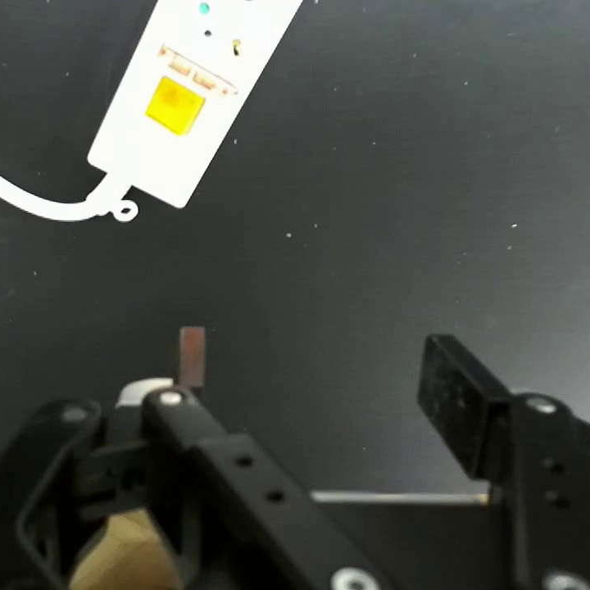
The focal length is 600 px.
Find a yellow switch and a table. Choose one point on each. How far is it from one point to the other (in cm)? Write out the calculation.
Yellow switch: at (175, 105), depth ≈ 25.6 cm
Table: at (418, 206), depth ≈ 32.1 cm
Difference in the image plane ≈ 13.0 cm
Depth difference = 32.1 − 25.6 = 6.5 cm
Straight-line distance = √(difference in the image plane² + depth difference²) = √(13.0² + 6.5²) = 14.5 cm
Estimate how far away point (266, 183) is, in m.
0.314
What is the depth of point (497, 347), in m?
0.369
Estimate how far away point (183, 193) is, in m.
0.312
